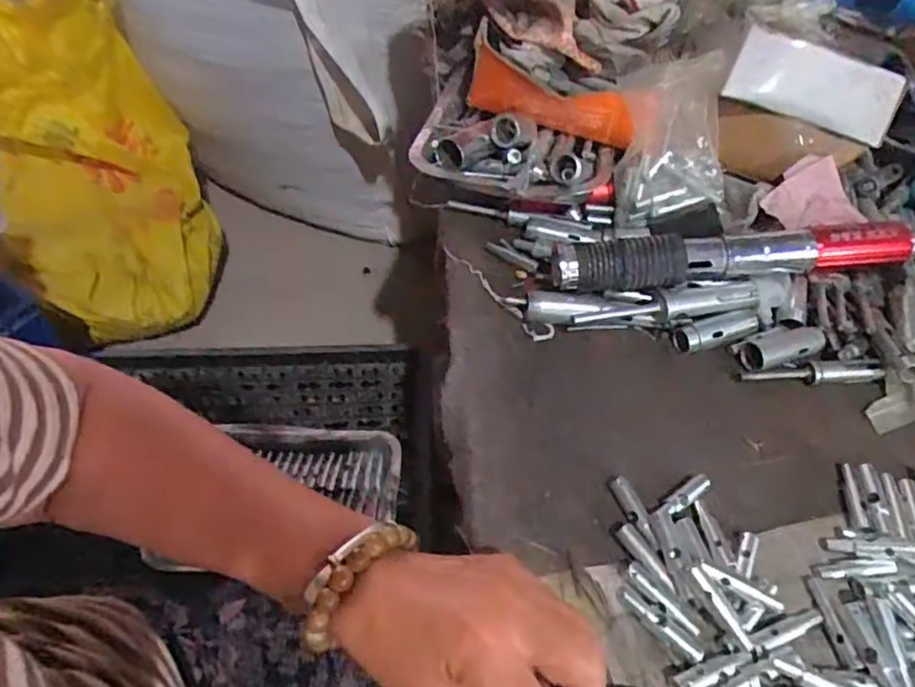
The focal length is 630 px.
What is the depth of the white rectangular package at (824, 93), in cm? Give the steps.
Endpoints: (734, 58), (896, 112)
Actual size ≈ 15.1 cm
Apparent size = √((896 − 734)² + (112 − 58)²) = 171 px
Depth = focal length × actual size ÷ apparent size = 630 × 15.1 ÷ 171 = 55.6 cm
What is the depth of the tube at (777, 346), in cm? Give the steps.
Endpoints: (738, 359), (825, 335)
Actual size ≈ 7.2 cm
Apparent size = √((825 − 738)² + (359 − 335)²) = 90 px
Depth = focal length × actual size ÷ apparent size = 630 × 7.2 ÷ 90 = 50.4 cm
